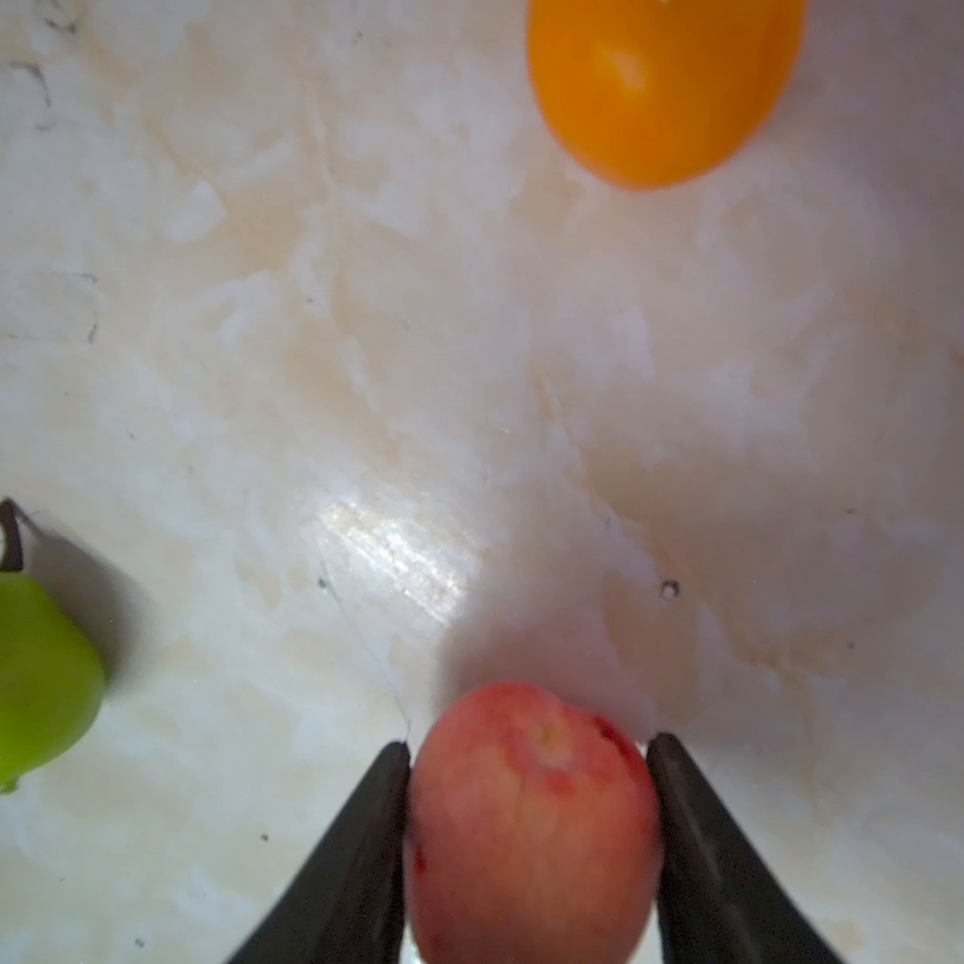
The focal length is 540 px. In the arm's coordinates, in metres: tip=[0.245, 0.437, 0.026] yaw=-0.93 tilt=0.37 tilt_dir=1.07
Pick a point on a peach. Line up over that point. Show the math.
Peach: at (532, 801)
Spot straight below the gripper: (524, 766)
Gap right in the image ≈ 0.004 m
Gap up in the image ≈ 0.009 m (measured in the arm's xy plane; from this camera angle, the point appears below the landing spot)
Image right, in the arm's axes = (cos(yaw), sin(yaw)) = (cos(-0.93), sin(-0.93)) = (0.598, -0.802)
Image up, in the arm's axes = (-sin(yaw), cos(yaw)) = (0.802, 0.598)
Move = gap right × image right + gap up × image up = 0.004 × (0.598, -0.802) + 0.009 × (0.802, 0.598) = (0.010, 0.002) m
Goal = tip + move = (0.245, 0.437) + (0.010, 0.002) = (0.255, 0.439) m
Distance to move = √(0.010² + 0.002²) = 0.010 m
Lined up before moving (within 0.02 m)? 0.010 < 0.02, so yes
